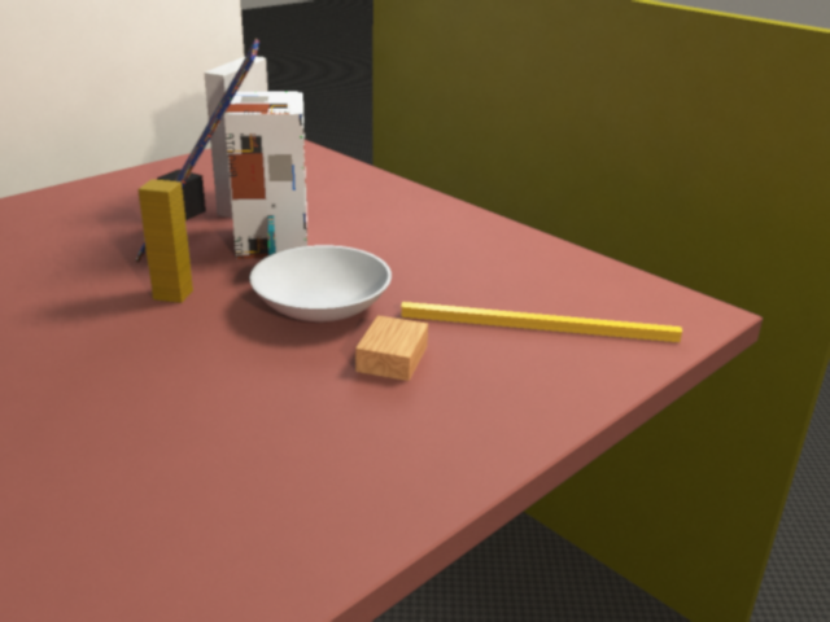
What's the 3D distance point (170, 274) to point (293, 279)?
Approx. 12.4 centimetres
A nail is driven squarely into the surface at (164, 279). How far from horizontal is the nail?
Approx. 0 degrees
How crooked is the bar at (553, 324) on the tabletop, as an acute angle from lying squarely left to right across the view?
Approx. 8 degrees
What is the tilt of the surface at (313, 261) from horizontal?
Approx. 53 degrees
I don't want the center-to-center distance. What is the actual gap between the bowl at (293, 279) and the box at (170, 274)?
Approx. 6.8 centimetres
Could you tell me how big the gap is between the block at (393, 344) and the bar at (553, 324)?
Approx. 4.6 centimetres
